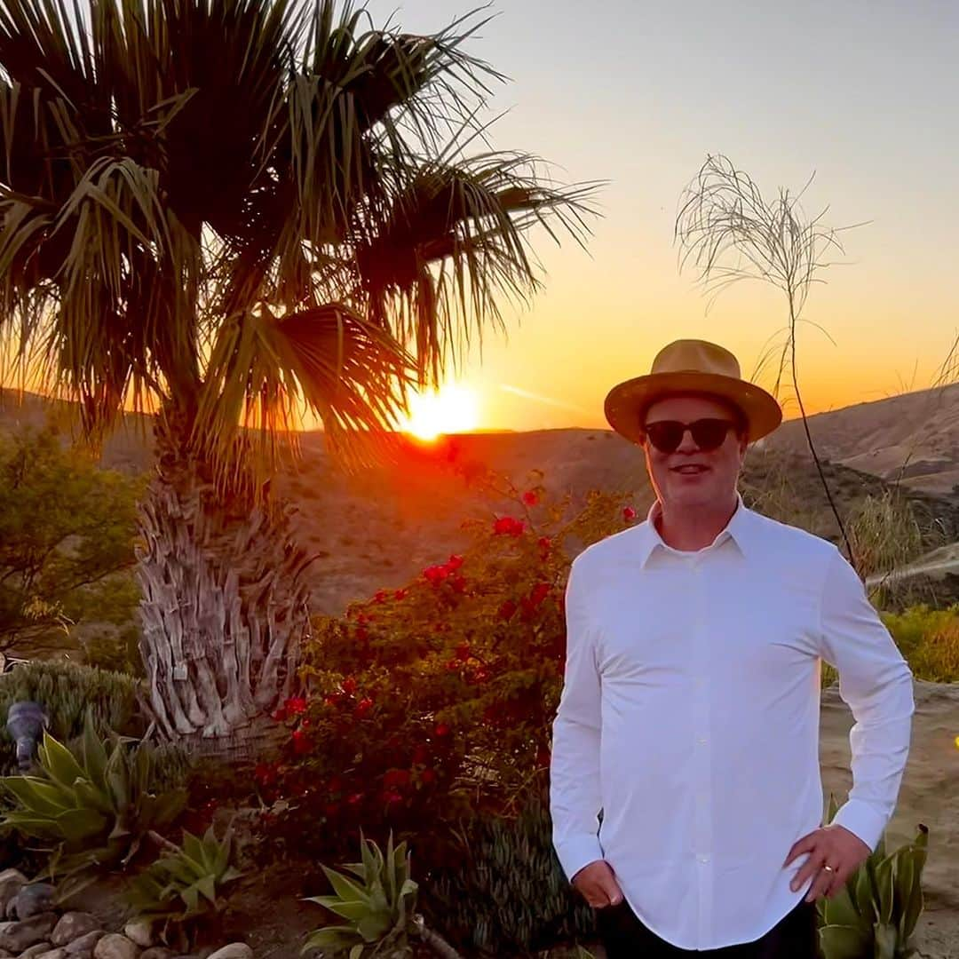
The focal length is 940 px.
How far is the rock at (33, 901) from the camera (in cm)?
493.8
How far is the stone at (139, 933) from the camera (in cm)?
446.1
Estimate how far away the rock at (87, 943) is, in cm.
456.2
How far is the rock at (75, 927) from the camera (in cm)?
473.0
